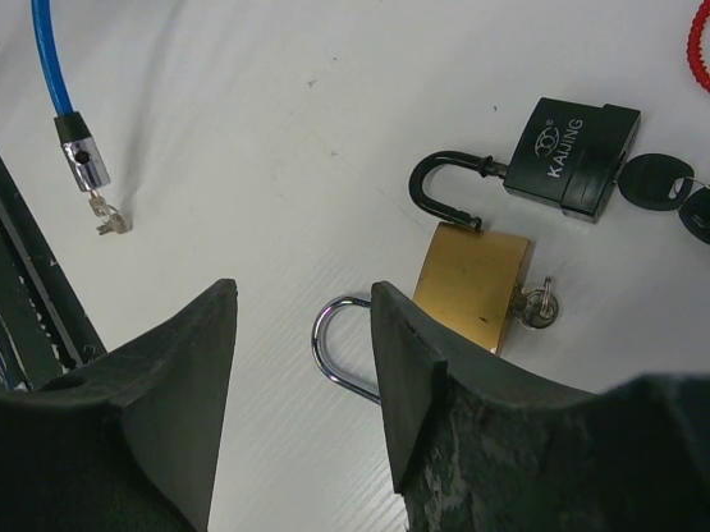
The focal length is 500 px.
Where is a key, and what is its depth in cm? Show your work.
Location: (649, 177)
Edges: (650, 208), (659, 154)
Span in pixels = sqrt((659 - 650)**2 + (208 - 154)**2) = 55 px
Physical span ~ 2.6 cm
Depth = focal length * physical span / span in pixels = 500 * 2.6 / 55 = 23.6 cm
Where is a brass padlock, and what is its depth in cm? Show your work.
Location: (472, 275)
Edges: (422, 266), (557, 311)
Span in pixels = sqrt((557 - 422)**2 + (311 - 266)**2) = 142 px
Physical span ~ 7.0 cm
Depth = focal length * physical span / span in pixels = 500 * 7.0 / 142 = 24.6 cm
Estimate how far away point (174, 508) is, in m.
0.081
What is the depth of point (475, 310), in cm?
25.8
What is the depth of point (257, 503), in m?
0.311
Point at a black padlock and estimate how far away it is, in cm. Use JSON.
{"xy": [575, 145], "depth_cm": 24.6}
